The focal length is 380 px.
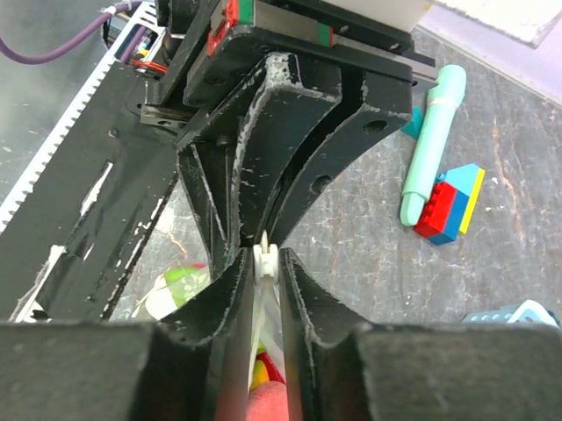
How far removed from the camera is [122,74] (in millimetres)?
405

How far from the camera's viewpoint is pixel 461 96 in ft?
1.637

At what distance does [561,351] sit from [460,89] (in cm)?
53.6

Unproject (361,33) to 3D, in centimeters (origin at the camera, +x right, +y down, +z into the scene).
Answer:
(2.3, -5.2, 11.1)

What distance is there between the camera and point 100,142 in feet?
1.245

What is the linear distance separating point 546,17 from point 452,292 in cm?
44.0

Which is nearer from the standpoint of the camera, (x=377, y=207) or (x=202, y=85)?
(x=202, y=85)

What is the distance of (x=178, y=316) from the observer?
8.1cm

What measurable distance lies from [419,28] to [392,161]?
9.22 inches

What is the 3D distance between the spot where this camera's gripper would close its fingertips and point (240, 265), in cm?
3.1

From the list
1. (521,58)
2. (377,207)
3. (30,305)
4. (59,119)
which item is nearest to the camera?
(30,305)

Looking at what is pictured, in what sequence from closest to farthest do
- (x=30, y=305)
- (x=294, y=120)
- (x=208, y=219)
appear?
(x=294, y=120)
(x=208, y=219)
(x=30, y=305)

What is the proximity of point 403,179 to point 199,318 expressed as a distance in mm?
442

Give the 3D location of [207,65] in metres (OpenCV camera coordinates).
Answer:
(-0.021, -0.041, 0.107)

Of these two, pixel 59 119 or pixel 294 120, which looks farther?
pixel 59 119

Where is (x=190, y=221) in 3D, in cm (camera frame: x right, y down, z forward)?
(-9.3, 1.1, 39.0)

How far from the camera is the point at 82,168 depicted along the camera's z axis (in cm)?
36.8

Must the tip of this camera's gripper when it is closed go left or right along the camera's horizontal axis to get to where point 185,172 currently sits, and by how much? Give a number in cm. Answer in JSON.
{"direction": "left", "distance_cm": 3.9}

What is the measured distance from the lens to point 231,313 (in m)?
0.083

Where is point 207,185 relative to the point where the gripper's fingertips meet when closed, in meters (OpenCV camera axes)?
(-0.025, -0.028, 0.011)

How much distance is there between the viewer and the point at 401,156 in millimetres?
490

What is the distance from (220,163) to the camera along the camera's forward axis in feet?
0.533

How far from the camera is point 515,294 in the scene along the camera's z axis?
1.589 feet

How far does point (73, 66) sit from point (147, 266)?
0.752 ft

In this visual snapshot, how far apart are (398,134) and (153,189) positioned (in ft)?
1.032

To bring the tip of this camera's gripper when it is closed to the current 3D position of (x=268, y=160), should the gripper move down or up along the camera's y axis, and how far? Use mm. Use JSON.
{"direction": "up", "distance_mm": 34}

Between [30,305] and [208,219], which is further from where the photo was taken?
[30,305]
